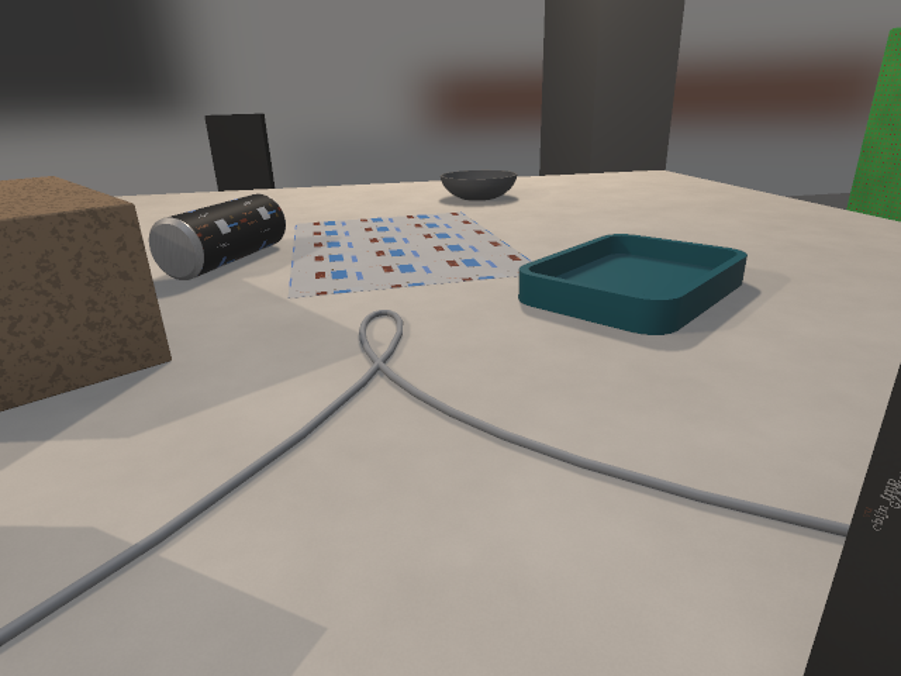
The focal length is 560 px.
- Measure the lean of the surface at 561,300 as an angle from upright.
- approximately 0 degrees
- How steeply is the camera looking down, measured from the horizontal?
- approximately 23 degrees
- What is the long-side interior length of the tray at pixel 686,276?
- approximately 14.2 centimeters
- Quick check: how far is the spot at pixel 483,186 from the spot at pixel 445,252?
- approximately 27.5 centimeters
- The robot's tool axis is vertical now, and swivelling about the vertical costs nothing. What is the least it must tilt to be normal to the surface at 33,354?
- approximately 90 degrees
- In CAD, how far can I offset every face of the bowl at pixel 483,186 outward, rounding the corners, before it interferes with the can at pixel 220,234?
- approximately 28.9 centimeters
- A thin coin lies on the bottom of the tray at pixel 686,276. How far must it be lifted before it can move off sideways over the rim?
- approximately 1.6 centimeters
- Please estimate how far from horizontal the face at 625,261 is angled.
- approximately 1 degree
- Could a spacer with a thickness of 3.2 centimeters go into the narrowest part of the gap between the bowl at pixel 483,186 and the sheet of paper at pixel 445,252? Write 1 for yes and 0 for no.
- 1
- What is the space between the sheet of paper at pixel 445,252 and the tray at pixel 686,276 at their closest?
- approximately 1.5 centimeters
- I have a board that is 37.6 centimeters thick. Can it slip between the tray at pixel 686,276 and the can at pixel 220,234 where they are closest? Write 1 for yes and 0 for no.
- 0
